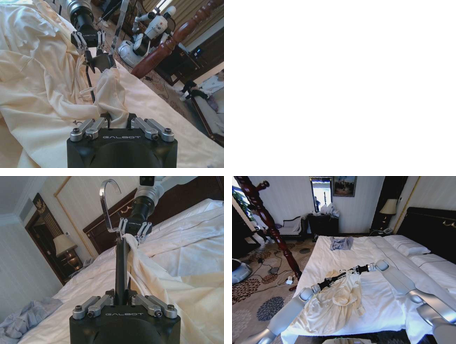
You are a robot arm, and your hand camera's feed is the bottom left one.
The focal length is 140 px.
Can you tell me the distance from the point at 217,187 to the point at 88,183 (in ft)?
5.296

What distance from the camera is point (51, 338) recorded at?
546 millimetres

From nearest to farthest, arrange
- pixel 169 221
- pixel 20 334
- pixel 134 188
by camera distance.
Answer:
pixel 20 334
pixel 169 221
pixel 134 188

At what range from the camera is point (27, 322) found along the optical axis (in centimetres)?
80.0

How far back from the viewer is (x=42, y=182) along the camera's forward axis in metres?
2.496

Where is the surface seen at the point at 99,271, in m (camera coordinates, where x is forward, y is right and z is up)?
(1.179, -0.114, -0.079)

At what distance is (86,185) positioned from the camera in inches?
82.43

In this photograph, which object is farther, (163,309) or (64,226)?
(64,226)

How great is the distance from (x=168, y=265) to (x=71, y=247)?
216.3 centimetres

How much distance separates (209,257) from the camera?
49.0cm

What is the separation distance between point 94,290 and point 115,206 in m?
1.476

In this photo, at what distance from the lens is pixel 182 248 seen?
680 millimetres

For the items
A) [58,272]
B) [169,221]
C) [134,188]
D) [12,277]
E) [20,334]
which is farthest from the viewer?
[58,272]

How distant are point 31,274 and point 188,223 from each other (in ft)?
11.239

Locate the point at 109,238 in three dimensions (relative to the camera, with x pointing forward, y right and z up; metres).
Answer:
(2.234, -0.052, 0.382)

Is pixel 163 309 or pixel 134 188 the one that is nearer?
pixel 163 309

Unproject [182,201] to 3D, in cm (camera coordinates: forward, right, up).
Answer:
(153.1, 78.1, 67.5)

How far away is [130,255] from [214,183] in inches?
62.95

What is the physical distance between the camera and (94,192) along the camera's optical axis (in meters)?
2.068

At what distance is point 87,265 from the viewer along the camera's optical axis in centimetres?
240.1

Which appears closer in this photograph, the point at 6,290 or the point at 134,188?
the point at 134,188

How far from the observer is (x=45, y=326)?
70.8 centimetres

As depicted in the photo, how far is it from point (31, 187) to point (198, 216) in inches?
119.71
